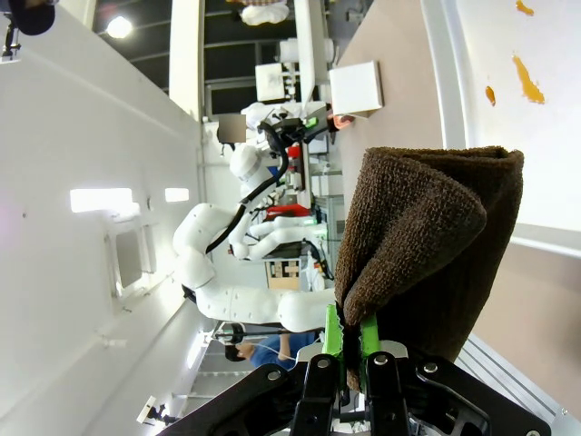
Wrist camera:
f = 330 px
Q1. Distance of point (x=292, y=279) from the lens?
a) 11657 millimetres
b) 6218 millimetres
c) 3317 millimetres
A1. c

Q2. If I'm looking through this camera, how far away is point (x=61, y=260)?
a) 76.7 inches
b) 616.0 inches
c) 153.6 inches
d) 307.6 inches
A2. a

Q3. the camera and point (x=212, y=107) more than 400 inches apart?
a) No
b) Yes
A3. a

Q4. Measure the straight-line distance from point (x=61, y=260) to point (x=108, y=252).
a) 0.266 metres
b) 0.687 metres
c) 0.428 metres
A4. b

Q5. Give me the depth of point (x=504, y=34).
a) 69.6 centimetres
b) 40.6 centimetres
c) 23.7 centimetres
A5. c

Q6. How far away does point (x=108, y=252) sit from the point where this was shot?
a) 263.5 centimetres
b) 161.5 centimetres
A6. a

